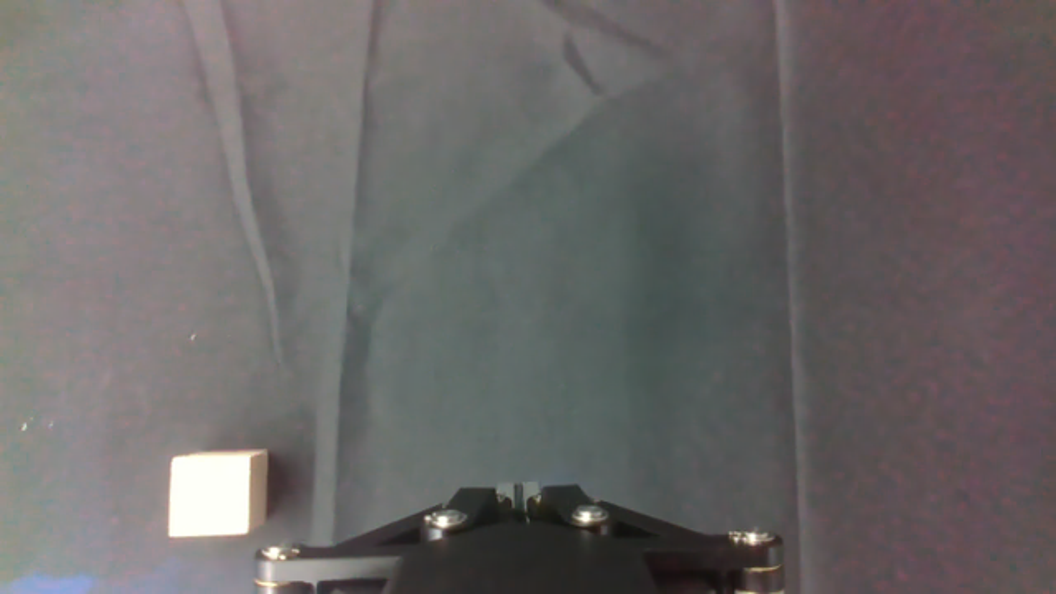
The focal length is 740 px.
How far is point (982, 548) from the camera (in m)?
0.344
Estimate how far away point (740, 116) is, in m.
0.362
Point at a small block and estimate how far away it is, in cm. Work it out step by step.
Location: (218, 487)
Endpoints: (216, 453), (219, 535)
Size in pixels = √((219 - 216)² + (535 - 453)²) = 82 px
Actual size ≈ 3.1 cm
Distance = focal length × actual size / size in pixels = 740 × 3.1 / 82 = 28.0 cm
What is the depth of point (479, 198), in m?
0.346
